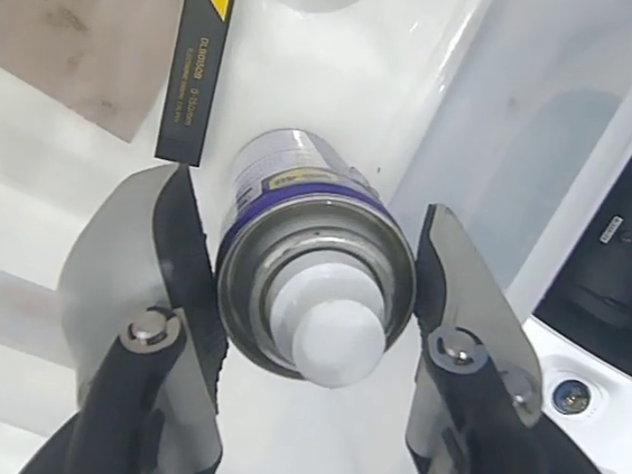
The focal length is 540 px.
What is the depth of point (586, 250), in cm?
75.5
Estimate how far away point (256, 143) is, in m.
0.184
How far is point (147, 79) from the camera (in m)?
0.188
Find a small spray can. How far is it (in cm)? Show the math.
Pixel: (314, 262)
Endpoints: (221, 242), (414, 275)
Size in the image = √((414 − 221)² + (275 − 242)²) = 196 px
Real size ≈ 4.2 cm
Distance = focal length × real size ÷ size in the image = 540 × 4.2 ÷ 196 = 11.6 cm
